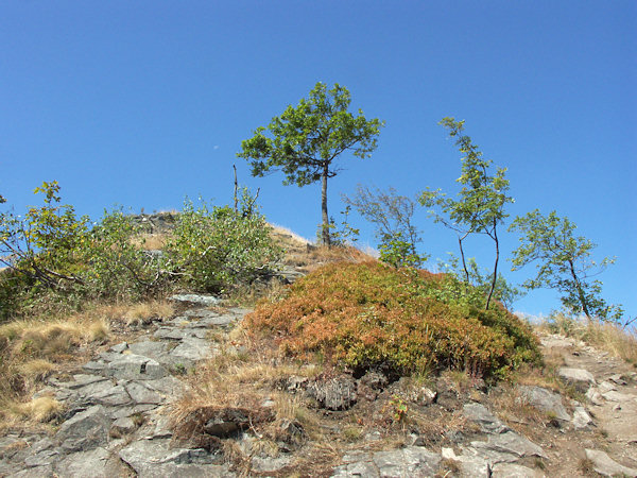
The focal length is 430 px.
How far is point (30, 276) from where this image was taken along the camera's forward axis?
40.5 feet

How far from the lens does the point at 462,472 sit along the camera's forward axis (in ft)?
18.5

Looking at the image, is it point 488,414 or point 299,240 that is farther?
point 299,240

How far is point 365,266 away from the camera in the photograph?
1380 cm

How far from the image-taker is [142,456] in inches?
223

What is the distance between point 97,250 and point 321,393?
8.25 metres

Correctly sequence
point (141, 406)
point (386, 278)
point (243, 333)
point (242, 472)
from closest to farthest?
point (242, 472)
point (141, 406)
point (243, 333)
point (386, 278)

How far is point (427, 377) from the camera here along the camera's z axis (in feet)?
25.0

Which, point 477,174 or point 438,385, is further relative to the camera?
point 477,174

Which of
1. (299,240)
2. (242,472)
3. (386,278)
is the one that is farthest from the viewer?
(299,240)

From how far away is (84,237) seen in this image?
41.5 feet

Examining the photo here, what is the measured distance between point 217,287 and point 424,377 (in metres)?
7.84

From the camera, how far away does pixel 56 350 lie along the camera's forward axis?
868 centimetres

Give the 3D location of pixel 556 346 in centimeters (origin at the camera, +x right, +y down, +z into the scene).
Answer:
(660, 298, 1180)

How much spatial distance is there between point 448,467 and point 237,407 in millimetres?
3018

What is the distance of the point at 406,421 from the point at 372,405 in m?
0.63

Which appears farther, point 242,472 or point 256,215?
point 256,215

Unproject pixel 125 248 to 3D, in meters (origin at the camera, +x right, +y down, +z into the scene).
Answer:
(-5.50, 0.26, 12.17)

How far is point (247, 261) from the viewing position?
1333cm

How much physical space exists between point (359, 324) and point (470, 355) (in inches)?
86.5

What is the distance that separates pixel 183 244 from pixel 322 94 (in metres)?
12.9

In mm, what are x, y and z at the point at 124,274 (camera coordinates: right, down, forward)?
(-5440, 999, 11969)

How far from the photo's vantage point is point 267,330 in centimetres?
917
